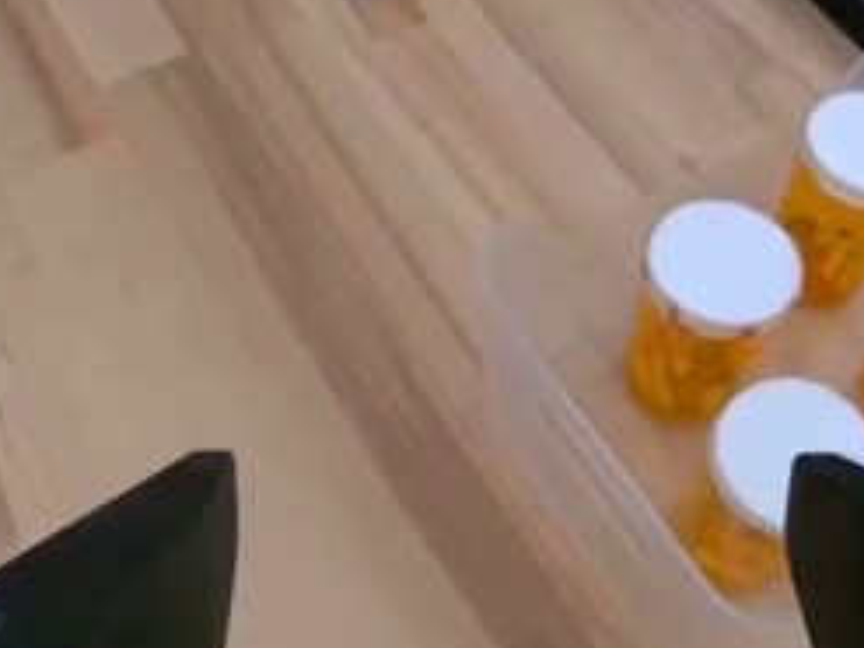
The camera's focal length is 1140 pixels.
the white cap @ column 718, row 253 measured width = 4.4 cm
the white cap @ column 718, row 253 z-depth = 33.5 cm
